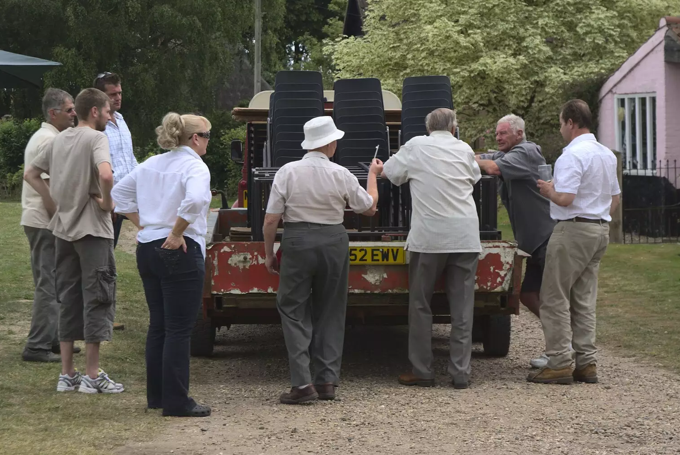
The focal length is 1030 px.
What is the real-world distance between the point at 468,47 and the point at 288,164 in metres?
20.3

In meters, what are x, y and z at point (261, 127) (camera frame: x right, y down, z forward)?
(-0.77, -0.98, 10.11)

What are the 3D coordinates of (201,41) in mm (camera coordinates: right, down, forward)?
(-4814, -6461, 35939)

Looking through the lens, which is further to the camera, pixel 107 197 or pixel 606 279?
pixel 606 279

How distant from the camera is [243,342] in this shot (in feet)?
30.4

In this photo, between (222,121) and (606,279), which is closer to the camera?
(606,279)

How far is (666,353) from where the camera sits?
843cm

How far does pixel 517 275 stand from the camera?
7.25 m

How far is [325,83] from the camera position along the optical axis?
45200 millimetres

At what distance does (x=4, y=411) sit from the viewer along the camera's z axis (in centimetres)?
615

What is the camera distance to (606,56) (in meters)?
26.9

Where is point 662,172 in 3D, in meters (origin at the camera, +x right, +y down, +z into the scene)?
(6.07, -1.03, 19.39)

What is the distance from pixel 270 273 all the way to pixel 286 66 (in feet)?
156

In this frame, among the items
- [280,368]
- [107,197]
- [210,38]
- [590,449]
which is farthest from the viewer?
[210,38]

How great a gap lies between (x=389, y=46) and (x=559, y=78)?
5.01 meters

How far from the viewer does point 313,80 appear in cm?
867

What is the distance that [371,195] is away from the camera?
6.82 metres

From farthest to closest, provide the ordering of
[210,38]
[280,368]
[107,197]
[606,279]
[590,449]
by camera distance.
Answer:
1. [210,38]
2. [606,279]
3. [280,368]
4. [107,197]
5. [590,449]

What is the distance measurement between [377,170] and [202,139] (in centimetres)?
144

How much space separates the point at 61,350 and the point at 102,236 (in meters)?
0.89

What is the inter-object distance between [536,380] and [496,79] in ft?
66.5

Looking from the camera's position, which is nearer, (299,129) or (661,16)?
(299,129)

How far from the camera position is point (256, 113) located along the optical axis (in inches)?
401
